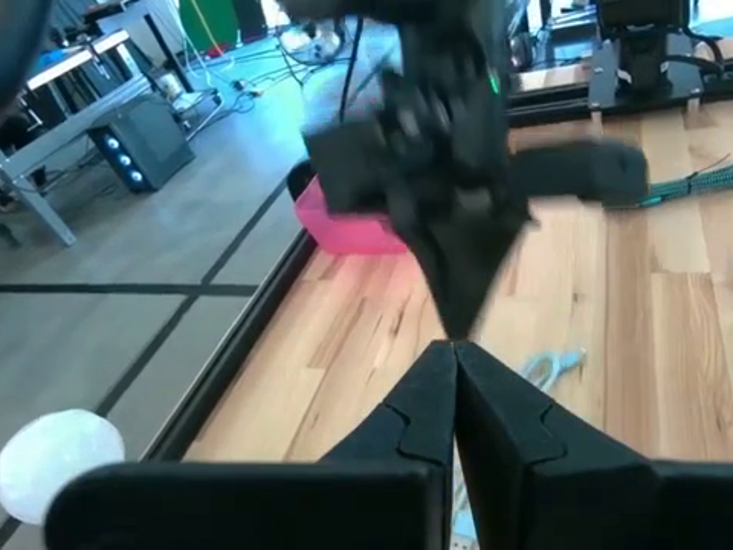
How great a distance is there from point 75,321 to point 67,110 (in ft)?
6.290

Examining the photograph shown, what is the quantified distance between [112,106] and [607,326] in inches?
153.07

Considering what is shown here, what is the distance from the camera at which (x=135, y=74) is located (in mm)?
3865

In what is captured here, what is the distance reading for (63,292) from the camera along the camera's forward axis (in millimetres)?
2661

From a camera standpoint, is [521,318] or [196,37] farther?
[196,37]

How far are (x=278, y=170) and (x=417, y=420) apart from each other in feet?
9.963

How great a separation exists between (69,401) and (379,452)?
2.234 metres

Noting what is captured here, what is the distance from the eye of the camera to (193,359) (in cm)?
188.2

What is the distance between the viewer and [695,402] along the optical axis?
302 millimetres

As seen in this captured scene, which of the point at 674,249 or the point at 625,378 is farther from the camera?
the point at 674,249

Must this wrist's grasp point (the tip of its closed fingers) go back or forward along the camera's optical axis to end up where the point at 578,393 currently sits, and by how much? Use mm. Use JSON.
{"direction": "forward", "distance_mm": 231}

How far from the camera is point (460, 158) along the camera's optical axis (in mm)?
214

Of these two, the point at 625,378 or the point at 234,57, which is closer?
the point at 625,378

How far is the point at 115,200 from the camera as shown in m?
3.489

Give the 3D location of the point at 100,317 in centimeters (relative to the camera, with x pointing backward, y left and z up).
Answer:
(-235.8, 120.9, -19.3)

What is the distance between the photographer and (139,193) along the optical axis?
3487mm

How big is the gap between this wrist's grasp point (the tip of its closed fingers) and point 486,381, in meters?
0.026

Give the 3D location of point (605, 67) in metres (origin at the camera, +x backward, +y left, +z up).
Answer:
(-0.599, -0.302, 0.261)

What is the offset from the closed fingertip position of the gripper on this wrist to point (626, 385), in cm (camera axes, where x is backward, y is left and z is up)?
(-22.1, -16.2, -5.7)

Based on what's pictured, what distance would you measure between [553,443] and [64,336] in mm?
2651

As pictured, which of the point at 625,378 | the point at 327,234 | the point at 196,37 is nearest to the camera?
the point at 625,378

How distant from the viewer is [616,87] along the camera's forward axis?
594 mm

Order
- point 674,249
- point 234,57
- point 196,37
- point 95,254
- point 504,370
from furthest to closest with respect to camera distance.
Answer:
point 234,57, point 196,37, point 95,254, point 674,249, point 504,370

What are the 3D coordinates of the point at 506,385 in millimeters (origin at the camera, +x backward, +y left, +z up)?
(-80, -23, -18)

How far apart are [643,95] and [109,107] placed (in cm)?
374.0

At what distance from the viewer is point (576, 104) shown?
622 millimetres

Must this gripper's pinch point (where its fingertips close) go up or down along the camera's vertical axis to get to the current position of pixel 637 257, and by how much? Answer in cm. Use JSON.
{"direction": "up", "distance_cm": 3.6}
